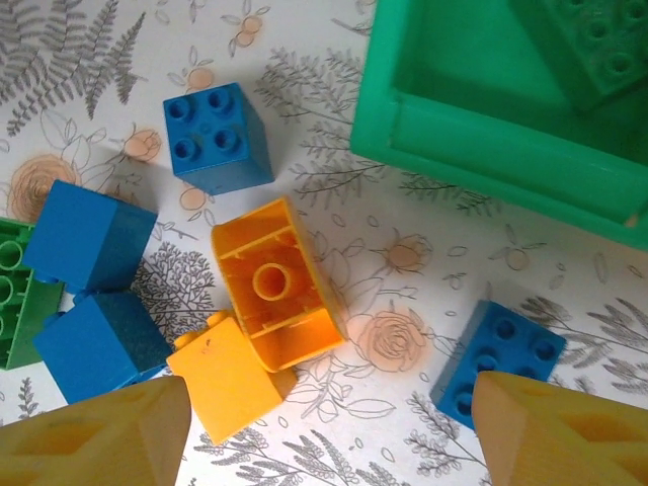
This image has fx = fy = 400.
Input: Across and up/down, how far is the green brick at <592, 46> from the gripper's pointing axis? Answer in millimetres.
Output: Right 106 mm; up 77 mm.
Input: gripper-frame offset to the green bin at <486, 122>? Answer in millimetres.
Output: Right 54 mm; up 52 mm; forward 70 mm.
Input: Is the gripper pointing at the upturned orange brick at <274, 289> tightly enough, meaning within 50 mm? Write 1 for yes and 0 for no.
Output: 1
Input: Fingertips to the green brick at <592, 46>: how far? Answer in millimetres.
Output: About 167 mm.
